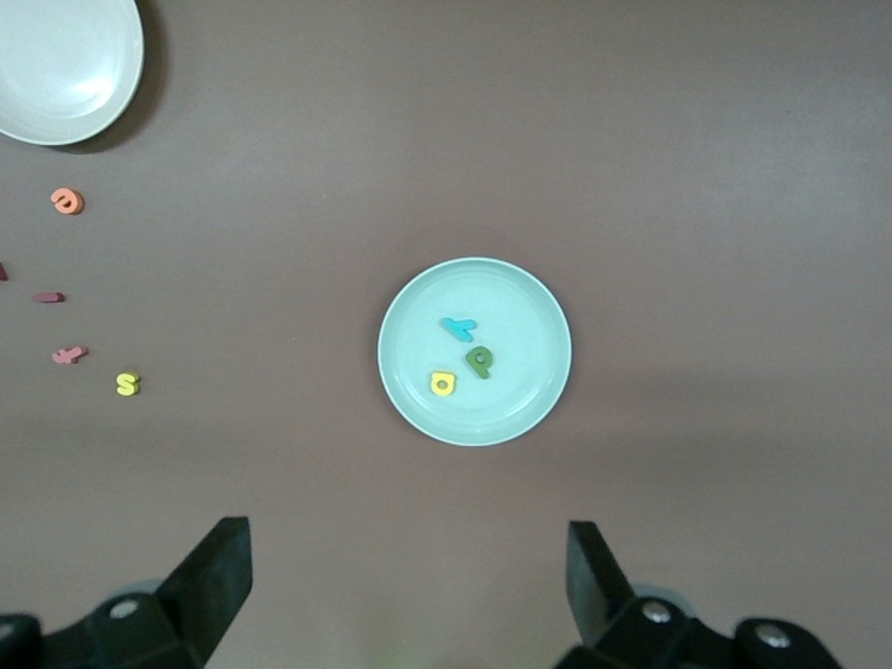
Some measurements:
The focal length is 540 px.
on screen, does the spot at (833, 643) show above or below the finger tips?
Below.
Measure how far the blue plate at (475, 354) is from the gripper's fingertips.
About 41.3 centimetres.
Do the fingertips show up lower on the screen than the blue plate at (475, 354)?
Yes.
